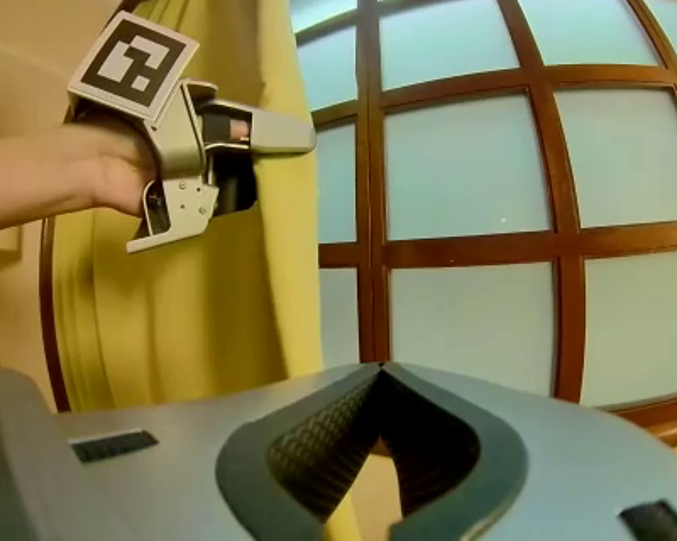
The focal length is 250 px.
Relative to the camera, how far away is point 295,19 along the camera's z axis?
47.7 cm

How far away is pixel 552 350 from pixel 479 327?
0.109 m

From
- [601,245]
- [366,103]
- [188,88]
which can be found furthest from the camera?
[366,103]

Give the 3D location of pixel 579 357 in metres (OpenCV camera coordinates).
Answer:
(0.316, 0.135, 0.252)

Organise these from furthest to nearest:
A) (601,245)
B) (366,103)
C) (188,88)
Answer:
(366,103) > (601,245) > (188,88)

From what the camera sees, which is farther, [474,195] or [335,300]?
[335,300]

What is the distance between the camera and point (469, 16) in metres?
0.279

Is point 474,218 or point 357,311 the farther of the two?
point 357,311

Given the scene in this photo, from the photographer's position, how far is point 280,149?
191 millimetres

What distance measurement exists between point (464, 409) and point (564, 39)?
54.1 cm

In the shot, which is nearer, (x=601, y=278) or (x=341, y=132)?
(x=601, y=278)

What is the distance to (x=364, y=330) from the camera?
40.8 cm

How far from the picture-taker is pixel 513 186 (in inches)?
11.27

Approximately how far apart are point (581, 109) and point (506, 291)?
300 millimetres

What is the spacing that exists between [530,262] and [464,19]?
44.9 cm

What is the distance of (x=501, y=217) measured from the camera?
0.299m

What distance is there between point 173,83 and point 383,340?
39.1 centimetres

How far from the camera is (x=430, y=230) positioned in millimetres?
351

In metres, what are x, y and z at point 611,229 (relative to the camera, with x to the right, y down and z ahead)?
(0.359, -0.040, 0.220)

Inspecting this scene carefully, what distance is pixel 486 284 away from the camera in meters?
0.315

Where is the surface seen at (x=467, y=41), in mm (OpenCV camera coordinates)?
(211, -390, 290)

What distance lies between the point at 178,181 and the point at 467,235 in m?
0.336

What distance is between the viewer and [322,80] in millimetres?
436
